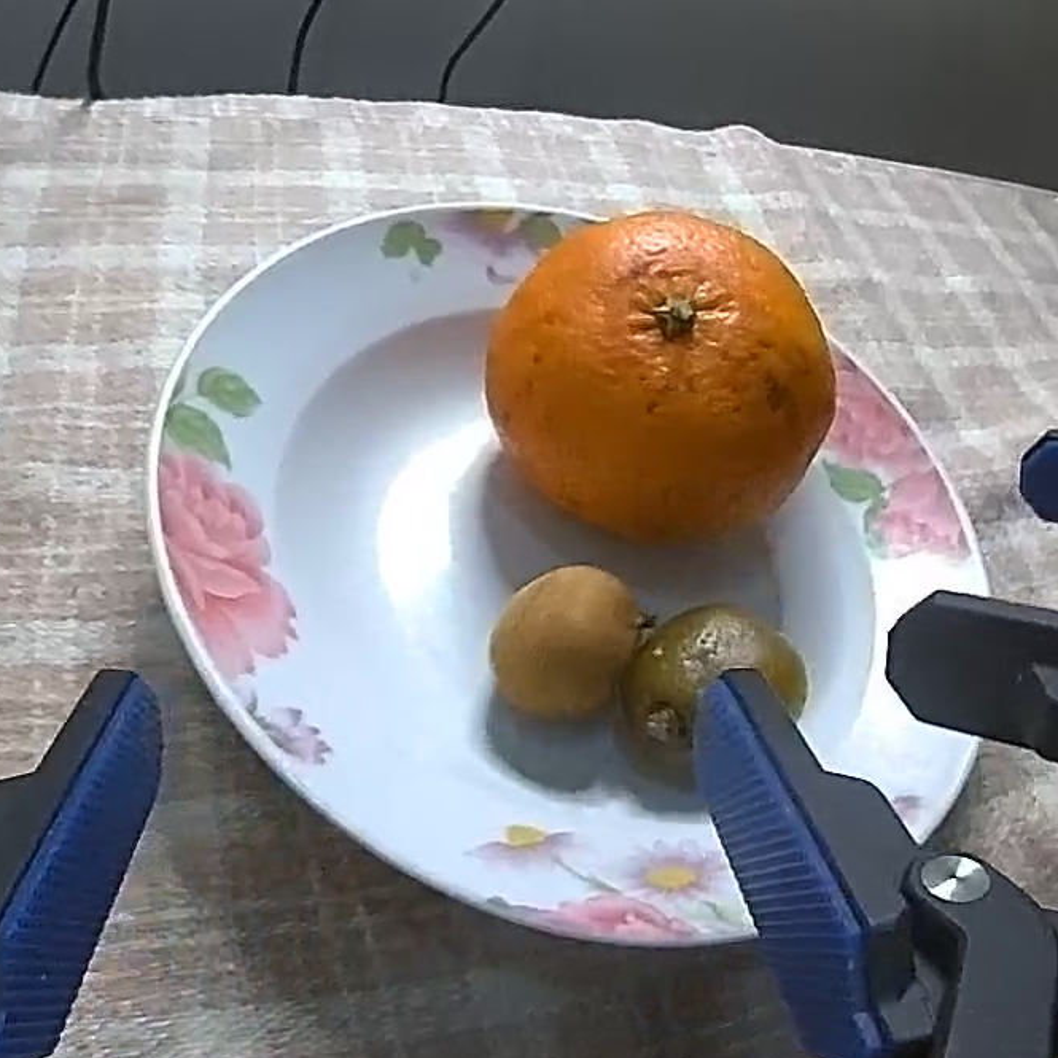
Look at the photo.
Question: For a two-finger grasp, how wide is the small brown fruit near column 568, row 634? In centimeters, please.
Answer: roughly 2.4 cm

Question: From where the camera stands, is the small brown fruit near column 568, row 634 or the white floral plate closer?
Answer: the small brown fruit

